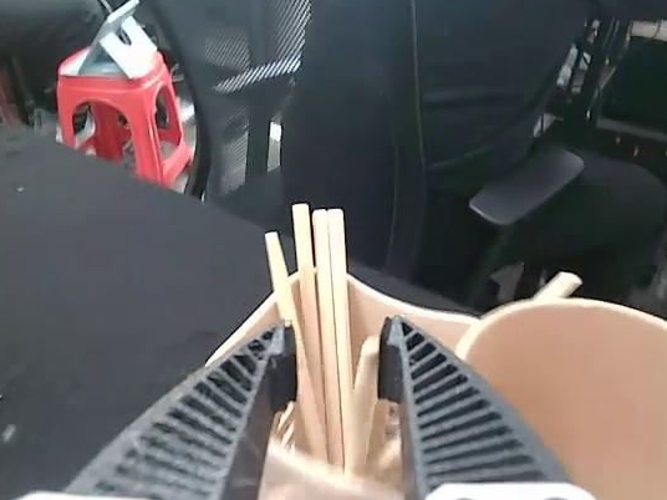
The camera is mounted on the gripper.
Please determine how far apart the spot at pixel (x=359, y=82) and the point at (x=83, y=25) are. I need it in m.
approx 1.458 meters
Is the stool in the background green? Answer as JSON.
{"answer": "no"}
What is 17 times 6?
17 times 6 is 102.
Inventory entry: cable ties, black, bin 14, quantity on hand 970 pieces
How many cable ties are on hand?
There are 970 pieces on hand.
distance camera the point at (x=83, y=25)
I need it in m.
The depth is 1.722 meters.
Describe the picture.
Ridged gripper fingers are positioned over a light-coloured container holding thin pale sticks, with a black surface, a black chair and a red stool behind.
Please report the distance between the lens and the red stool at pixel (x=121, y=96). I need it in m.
The red stool at pixel (x=121, y=96) sits about 1.524 meters away.
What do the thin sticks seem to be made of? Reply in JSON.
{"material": "wood"}
